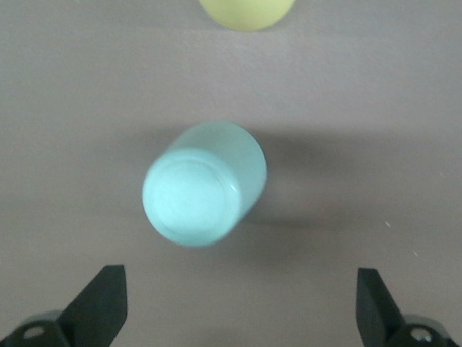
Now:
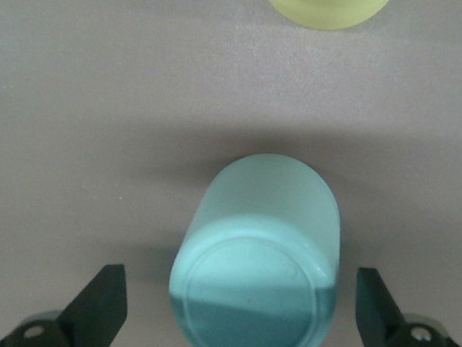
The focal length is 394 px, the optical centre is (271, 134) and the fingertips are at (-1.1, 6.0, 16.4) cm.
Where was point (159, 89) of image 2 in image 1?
[134, 80]
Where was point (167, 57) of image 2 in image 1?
[138, 57]
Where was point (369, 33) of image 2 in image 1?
[276, 32]
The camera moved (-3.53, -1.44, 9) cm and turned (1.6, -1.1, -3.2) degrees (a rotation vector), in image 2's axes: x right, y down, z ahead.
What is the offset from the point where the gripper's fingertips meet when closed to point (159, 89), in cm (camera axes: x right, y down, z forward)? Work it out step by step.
Same point in image 1: (134, 80)
Lens distortion: small
With the camera's turn undone = (134, 80) rotated by (-1.6, 1.1, 3.2) degrees = (146, 84)
Parallax in x = 146 - 159 = -13 px
Pixels from centre = 146 - 271 = -125 px
Depth = (focal length × move right - pixels from centre × move ahead) / parallax = (394 × (-3.53) - (-125) × 9) / (-13) = (-1390.82 - (-1125)) / (-13) = -265.82 / (-13) = 20.4 cm
Right of the camera = (x - centre x) × depth / focal length = (159 - 271) × 20.4 / 394 = -5.8 cm
Down from the camera = (y - centre y) × depth / focal length = (89 - 134) × 20.4 / 394 = -2.3 cm
Offset = (right, down, depth) - fingertips = (-5.8, -2.3, 20.4) - (-1.1, 6.0, 16.4) = (-4.7, -8.3, 4.0) cm
Between the fingers? no
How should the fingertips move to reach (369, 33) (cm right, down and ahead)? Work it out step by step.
Same point in image 1: (276, 32)
Lens distortion: small
With the camera's turn undone = (276, 32) rotated by (-1.6, 1.1, 3.2) degrees = (289, 44)
Parallax in x = 289 - 369 = -80 px
Pixels from centre = 289 - 271 = 18 px
Depth = (focal length × move right - pixels from centre × move ahead) / parallax = (394 × (-3.53) - 18 × 9) / (-80) = (-1390.82 - 162) / (-80) = -1552.82 / (-80) = 19.4 cm
Right of the camera = (x - centre x) × depth / focal length = (369 - 271) × 19.4 / 394 = 4.8 cm
Down from the camera = (y - centre y) × depth / focal length = (33 - 134) × 19.4 / 394 = -5.0 cm
Offset = (right, down, depth) - fingertips = (4.8, -5.0, 19.4) - (-1.1, 6.0, 16.4) = (5.9, -11.0, 3.0) cm
Between the fingers? no
